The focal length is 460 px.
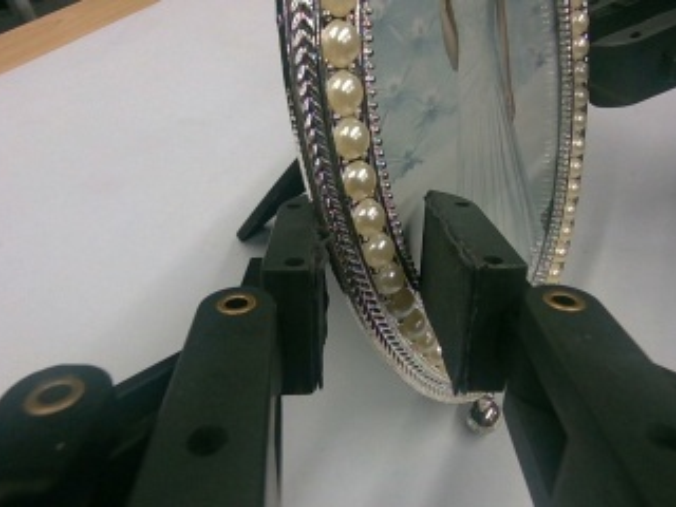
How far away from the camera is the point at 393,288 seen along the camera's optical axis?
0.310 feet

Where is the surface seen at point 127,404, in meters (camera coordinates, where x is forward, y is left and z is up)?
(0.067, 0.031, -0.022)

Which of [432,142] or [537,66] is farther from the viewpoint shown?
[537,66]

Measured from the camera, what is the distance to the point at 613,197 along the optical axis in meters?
0.234

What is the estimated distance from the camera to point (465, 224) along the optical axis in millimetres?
90

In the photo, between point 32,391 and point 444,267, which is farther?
point 444,267

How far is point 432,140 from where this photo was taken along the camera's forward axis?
10.9cm

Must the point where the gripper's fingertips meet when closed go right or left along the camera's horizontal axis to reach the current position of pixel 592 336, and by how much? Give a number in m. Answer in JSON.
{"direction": "right", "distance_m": 0.030}

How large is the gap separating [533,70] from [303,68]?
0.087 metres

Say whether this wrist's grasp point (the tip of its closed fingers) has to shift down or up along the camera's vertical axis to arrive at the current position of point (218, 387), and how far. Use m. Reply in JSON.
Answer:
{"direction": "down", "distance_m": 0.022}

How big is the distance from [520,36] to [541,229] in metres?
0.064

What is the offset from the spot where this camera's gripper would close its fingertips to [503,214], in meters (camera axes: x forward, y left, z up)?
(0.032, -0.044, 0.007)

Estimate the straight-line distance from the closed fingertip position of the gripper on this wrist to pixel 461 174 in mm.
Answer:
33

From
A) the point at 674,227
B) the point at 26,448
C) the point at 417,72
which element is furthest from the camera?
the point at 674,227

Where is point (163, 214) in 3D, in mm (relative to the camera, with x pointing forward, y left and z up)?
(218, 82, 18)

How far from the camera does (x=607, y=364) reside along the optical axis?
0.060 metres

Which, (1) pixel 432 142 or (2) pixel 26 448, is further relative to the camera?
(1) pixel 432 142

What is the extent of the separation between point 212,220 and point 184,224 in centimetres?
1.3

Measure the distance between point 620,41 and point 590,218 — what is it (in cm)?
10.5

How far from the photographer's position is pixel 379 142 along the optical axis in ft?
0.284

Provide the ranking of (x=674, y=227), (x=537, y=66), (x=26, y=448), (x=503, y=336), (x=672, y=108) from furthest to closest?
(x=672, y=108) → (x=674, y=227) → (x=537, y=66) → (x=503, y=336) → (x=26, y=448)

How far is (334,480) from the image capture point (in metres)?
0.143

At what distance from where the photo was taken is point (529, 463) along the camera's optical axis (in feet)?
0.239

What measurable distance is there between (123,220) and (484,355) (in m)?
0.186

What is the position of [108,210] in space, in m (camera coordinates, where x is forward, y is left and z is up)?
(0.219, 0.109, 0.021)

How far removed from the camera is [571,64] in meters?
0.137
